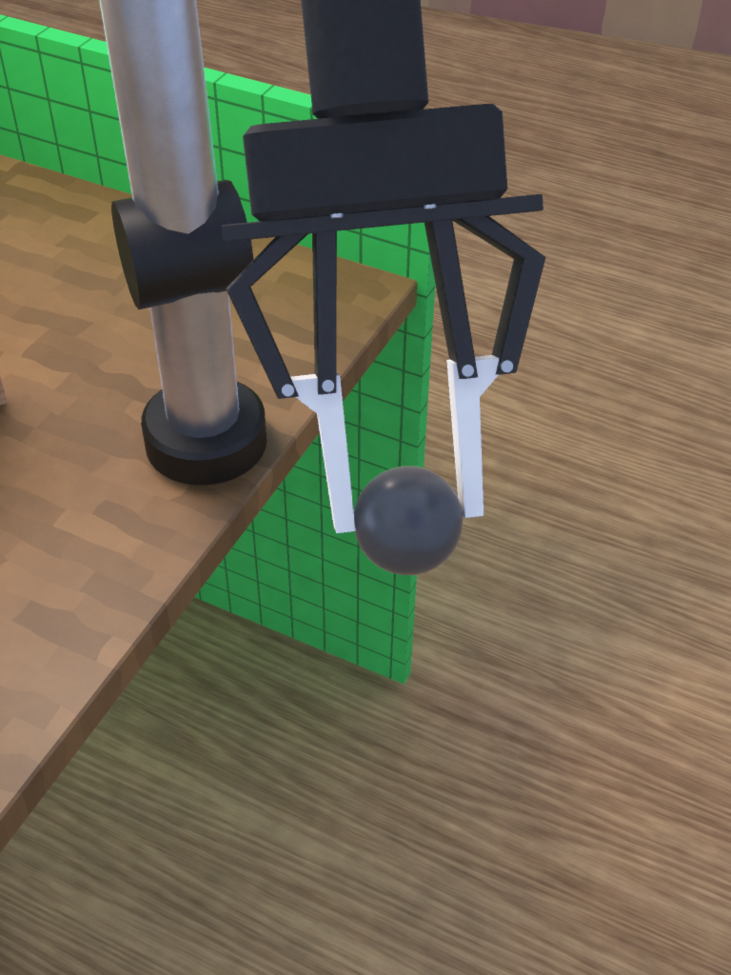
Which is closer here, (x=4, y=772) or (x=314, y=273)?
(x=314, y=273)

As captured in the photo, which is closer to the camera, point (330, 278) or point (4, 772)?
point (330, 278)

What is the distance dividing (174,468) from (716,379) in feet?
4.324

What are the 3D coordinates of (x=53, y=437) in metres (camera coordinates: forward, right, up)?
(0.956, -0.249, 0.040)

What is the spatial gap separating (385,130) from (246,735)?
1184mm

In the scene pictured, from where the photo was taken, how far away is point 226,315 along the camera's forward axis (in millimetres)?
846

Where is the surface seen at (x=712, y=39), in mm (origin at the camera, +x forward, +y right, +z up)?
(2778, 806, 1040)

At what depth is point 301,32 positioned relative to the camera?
2.846 meters

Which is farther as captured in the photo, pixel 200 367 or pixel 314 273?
pixel 200 367

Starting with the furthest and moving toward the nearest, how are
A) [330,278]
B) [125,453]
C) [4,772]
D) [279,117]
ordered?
[279,117], [125,453], [4,772], [330,278]

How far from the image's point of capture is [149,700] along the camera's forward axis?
1547 mm

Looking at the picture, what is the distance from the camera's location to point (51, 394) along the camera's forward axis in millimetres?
992

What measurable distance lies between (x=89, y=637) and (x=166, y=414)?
7.53 inches

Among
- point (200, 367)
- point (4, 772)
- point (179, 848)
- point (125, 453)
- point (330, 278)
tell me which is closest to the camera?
point (330, 278)

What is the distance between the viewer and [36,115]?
1188mm

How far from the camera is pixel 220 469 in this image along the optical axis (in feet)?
2.978

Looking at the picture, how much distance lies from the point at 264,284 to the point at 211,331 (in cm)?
26.9

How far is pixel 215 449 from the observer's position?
2.948 ft

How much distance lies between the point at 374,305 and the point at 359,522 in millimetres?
647

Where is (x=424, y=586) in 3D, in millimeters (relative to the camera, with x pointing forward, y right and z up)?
(1682, 82, -139)

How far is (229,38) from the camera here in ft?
9.260

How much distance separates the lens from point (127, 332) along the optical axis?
104.8 centimetres

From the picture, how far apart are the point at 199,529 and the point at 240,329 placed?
23.6 cm
